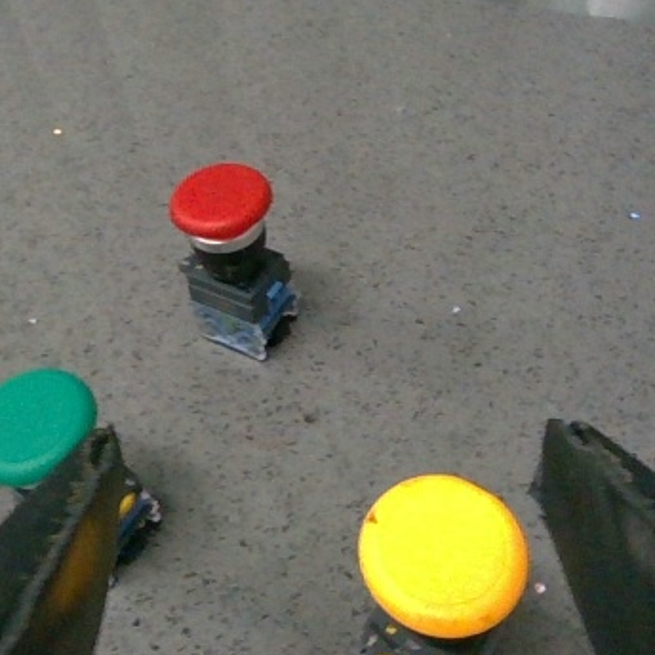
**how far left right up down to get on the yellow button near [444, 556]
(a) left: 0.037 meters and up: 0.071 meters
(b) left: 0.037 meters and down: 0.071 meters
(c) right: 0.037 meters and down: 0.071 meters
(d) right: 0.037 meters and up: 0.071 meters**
c

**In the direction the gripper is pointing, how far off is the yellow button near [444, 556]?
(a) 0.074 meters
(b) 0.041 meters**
b

